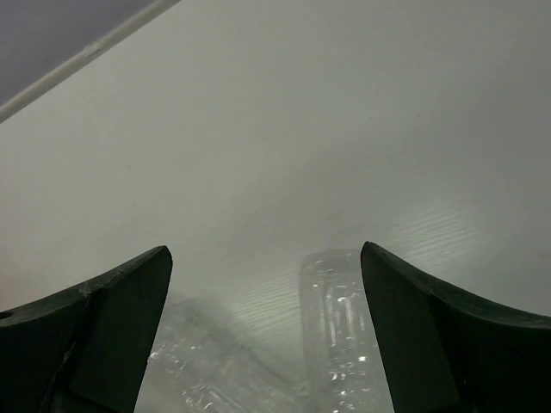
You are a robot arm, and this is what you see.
additional distance the spot at 157,184 beyond the spot at 520,291 ... 0.151 m
the spot at 407,272 depth estimate ... 0.106 m
larger camera distance the spot at 428,348 or the spot at 344,188 ... the spot at 344,188
straight-line distance the spot at 496,44 to the spot at 243,265 ... 0.305 m
the spot at 496,44 camera range ... 0.297 m
